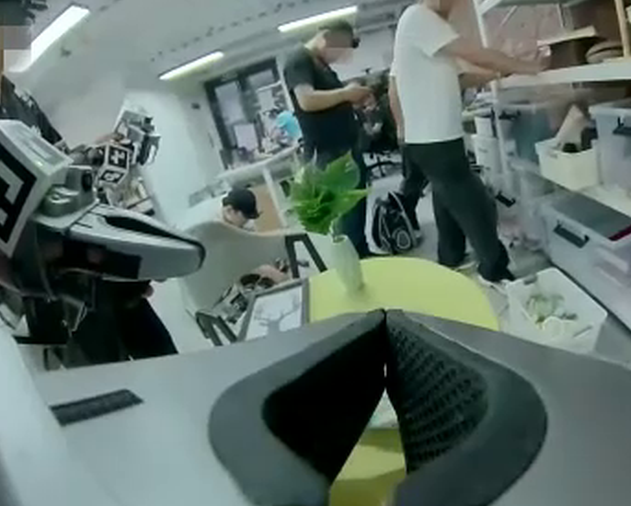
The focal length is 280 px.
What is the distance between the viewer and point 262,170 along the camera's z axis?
2.943 m

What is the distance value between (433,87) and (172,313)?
2.410 m

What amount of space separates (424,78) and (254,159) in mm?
2815

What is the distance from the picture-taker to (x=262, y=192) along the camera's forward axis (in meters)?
3.090

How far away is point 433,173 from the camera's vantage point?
3.703ft

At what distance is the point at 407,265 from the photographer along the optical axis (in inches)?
25.51

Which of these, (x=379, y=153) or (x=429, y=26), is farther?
(x=379, y=153)

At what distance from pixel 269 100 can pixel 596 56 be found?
4.906 meters

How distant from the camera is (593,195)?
653 millimetres

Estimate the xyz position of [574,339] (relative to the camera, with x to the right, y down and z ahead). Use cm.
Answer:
(81.7, 35.4, 68.3)

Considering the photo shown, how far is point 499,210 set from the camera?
4.030 ft

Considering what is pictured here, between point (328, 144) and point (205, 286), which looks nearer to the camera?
point (205, 286)

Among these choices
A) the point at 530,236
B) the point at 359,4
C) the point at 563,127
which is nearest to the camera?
the point at 563,127

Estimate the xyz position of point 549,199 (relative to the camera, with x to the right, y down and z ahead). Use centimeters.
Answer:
(100.4, -18.1, 91.4)

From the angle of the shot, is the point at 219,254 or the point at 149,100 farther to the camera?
the point at 149,100

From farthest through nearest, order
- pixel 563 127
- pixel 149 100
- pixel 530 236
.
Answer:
pixel 149 100 → pixel 530 236 → pixel 563 127

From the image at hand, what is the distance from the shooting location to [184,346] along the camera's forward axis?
1.848m

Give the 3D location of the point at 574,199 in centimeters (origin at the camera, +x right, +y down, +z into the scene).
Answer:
(106.1, -16.0, 81.5)

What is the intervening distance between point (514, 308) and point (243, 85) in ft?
17.241

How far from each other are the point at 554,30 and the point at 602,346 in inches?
75.67

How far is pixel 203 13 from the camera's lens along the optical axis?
2904 mm

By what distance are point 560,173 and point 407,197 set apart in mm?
1161

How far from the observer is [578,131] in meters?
0.677
